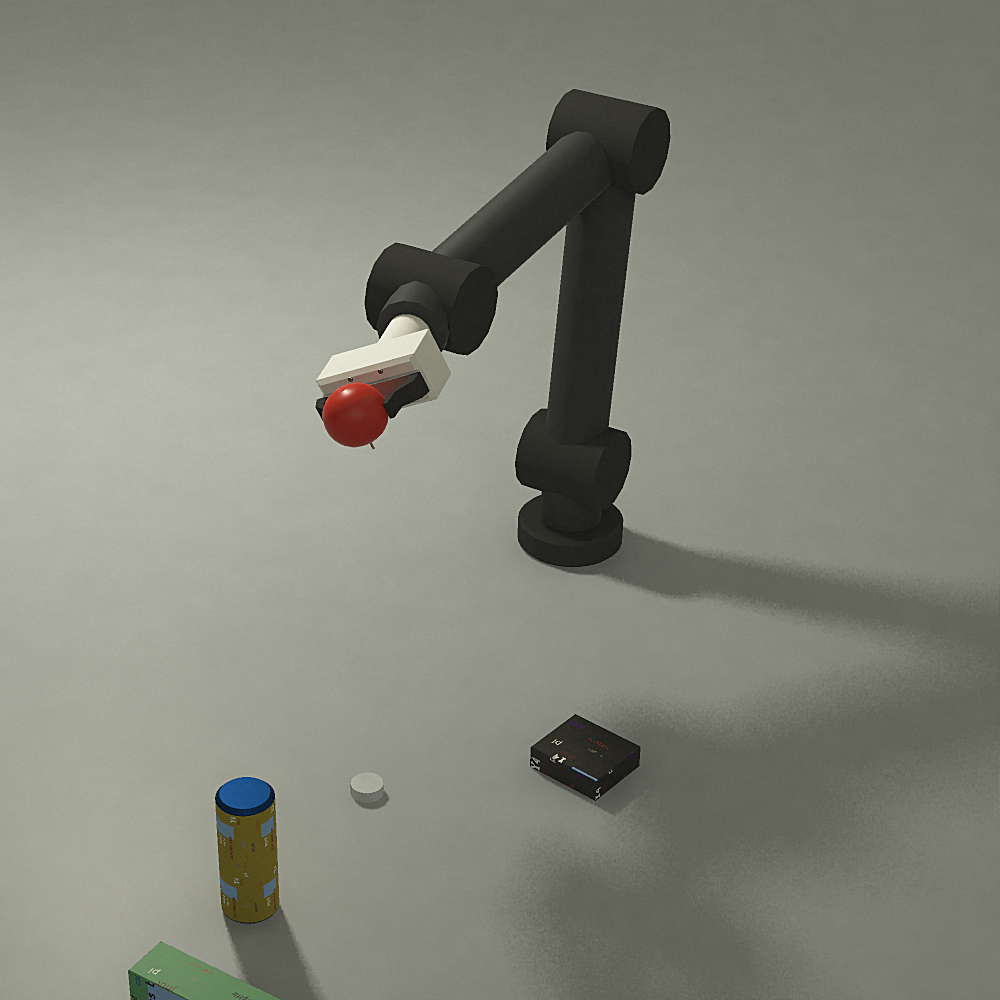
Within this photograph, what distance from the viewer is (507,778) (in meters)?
2.094

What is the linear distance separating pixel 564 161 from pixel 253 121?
1555 millimetres

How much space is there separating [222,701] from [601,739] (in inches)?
15.91

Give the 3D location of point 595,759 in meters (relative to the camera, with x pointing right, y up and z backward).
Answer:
(0.095, -0.259, -2.081)

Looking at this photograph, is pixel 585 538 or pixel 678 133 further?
pixel 678 133

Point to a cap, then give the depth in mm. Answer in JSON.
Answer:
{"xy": [367, 787], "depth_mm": 2057}

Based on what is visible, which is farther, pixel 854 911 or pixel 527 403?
pixel 527 403

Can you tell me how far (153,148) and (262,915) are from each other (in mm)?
1931

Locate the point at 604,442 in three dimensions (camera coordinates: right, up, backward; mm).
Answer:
(119, 65, -2371)

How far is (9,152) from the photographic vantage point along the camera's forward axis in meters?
3.495

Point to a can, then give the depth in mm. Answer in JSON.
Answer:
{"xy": [247, 849], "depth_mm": 1854}

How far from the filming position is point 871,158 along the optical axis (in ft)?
11.695

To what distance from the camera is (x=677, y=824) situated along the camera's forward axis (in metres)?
2.039

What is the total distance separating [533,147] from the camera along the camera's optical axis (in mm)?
3571

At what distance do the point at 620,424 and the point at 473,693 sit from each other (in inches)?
24.73

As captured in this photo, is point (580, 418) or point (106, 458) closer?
point (580, 418)

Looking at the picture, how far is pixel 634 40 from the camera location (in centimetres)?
407.0

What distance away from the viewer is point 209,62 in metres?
3.902

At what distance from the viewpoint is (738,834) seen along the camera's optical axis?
2.028m
